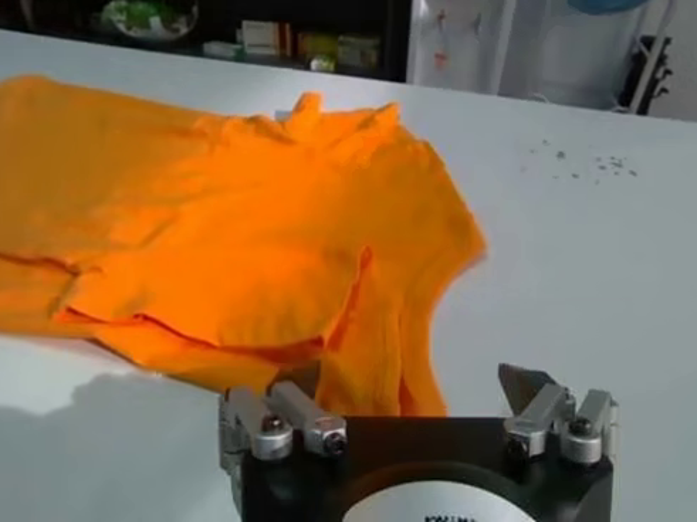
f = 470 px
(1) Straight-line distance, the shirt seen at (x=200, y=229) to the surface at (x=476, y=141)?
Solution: Straight line: 297 millimetres.
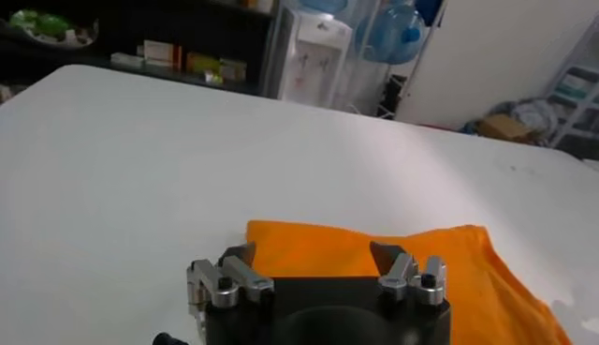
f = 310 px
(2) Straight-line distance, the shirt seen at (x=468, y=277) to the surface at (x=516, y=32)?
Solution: Straight line: 2350 millimetres.
